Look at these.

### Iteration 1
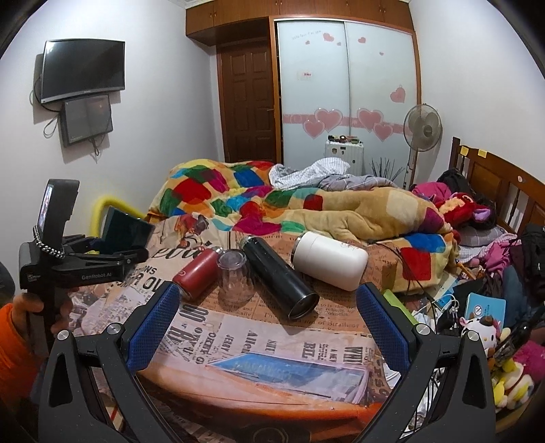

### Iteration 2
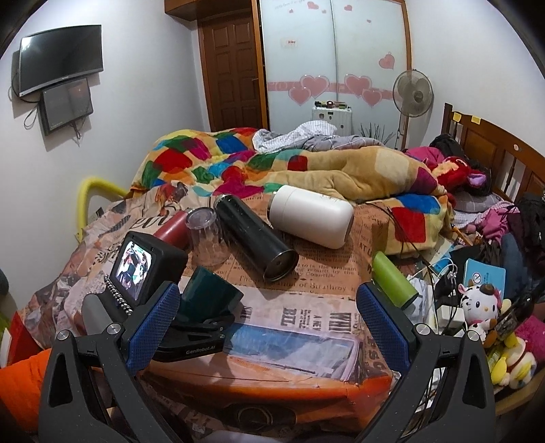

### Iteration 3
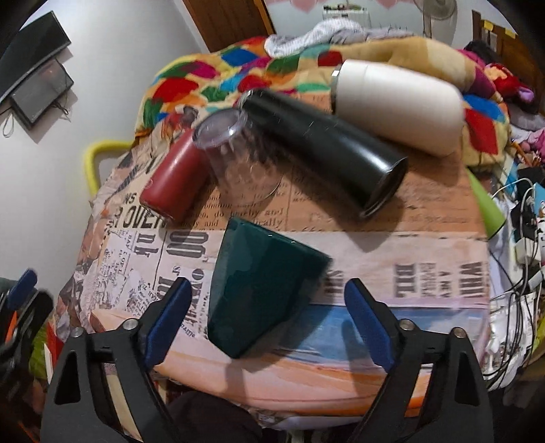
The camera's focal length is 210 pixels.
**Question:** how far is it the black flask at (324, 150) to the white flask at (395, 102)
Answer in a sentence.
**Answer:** From the black flask at (324, 150) to the white flask at (395, 102) it is 9.2 centimetres.

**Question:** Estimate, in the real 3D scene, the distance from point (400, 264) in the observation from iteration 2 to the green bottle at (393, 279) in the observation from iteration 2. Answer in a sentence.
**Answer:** Taking depth into account, point (400, 264) in the observation from iteration 2 and the green bottle at (393, 279) in the observation from iteration 2 are 11.8 centimetres apart.

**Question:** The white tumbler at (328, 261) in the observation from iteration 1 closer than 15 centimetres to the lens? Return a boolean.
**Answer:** false

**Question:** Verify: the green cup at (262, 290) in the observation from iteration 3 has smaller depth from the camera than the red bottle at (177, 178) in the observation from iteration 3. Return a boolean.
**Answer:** true

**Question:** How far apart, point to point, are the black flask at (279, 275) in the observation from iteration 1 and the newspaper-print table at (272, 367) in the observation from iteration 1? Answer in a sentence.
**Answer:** The estimated distance from the newspaper-print table at (272, 367) in the observation from iteration 1 to the black flask at (279, 275) in the observation from iteration 1 is 15.6 centimetres.

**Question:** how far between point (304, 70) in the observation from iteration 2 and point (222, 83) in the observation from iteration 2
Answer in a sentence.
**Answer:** The distance from point (304, 70) in the observation from iteration 2 to point (222, 83) in the observation from iteration 2 is 124.2 centimetres.

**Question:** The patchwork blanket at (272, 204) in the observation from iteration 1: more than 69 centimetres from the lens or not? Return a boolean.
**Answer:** true

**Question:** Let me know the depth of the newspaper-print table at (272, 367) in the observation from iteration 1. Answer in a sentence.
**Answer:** As far as I can tell, the newspaper-print table at (272, 367) in the observation from iteration 1 is 26.5 centimetres from the camera.

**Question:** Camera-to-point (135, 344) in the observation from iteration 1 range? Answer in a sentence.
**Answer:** The distance from the camera to point (135, 344) in the observation from iteration 1 is 6.3 centimetres.

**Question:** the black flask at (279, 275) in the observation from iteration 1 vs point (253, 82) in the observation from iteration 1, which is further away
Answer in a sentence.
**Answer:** Of the black flask at (279, 275) in the observation from iteration 1 and point (253, 82) in the observation from iteration 1, the more distant from the viewpoint is point (253, 82) in the observation from iteration 1.

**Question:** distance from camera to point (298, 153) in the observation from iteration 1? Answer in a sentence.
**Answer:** From where the picture was taken, point (298, 153) in the observation from iteration 1 is about 214.5 centimetres away.

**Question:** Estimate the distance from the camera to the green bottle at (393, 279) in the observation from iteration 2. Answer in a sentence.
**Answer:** Seen from the camera, the green bottle at (393, 279) in the observation from iteration 2 lies at a depth of 41.4 centimetres.

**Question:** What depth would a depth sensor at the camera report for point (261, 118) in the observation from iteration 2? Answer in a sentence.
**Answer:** Point (261, 118) in the observation from iteration 2 has a depth from the camera of 256.4 centimetres.

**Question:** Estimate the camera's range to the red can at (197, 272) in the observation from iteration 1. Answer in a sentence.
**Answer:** Along the camera's viewing axis, the red can at (197, 272) in the observation from iteration 1 is 37.8 centimetres out.

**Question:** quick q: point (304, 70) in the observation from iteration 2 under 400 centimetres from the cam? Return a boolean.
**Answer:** true

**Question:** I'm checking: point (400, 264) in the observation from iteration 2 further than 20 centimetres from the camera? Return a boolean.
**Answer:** true

